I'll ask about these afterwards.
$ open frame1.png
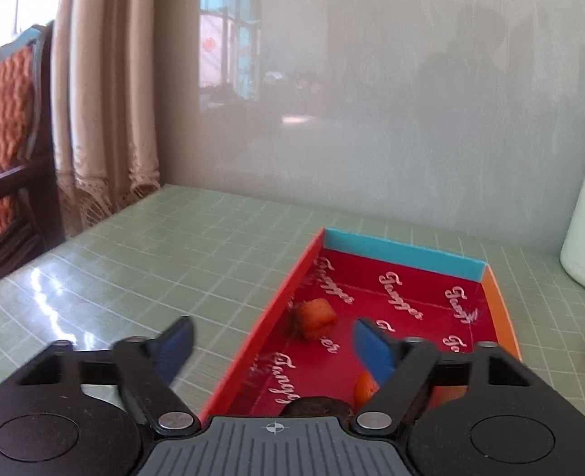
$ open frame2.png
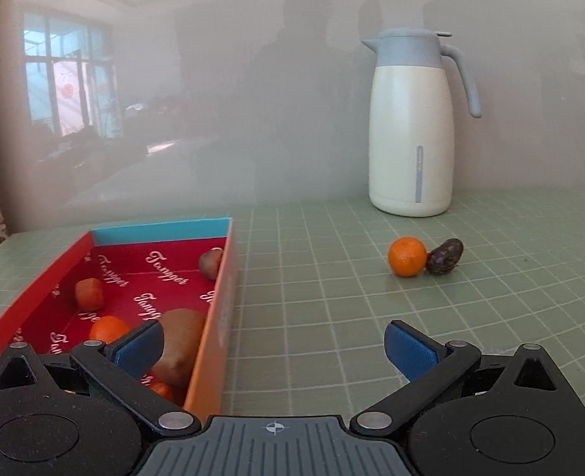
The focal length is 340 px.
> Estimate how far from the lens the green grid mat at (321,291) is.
313 mm
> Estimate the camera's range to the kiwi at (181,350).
176 mm
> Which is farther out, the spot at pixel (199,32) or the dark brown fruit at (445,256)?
The spot at pixel (199,32)
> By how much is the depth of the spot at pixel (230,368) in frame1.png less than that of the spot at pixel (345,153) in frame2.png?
391 mm
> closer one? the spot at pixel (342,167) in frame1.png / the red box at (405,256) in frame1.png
The red box at (405,256) in frame1.png
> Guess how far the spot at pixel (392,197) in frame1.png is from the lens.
527 mm
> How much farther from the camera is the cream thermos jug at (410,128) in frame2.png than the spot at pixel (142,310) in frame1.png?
138 mm
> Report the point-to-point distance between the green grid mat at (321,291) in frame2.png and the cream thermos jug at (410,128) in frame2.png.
256 mm
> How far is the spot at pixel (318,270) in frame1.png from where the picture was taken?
329 mm
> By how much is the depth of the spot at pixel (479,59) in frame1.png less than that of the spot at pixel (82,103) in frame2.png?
92 mm
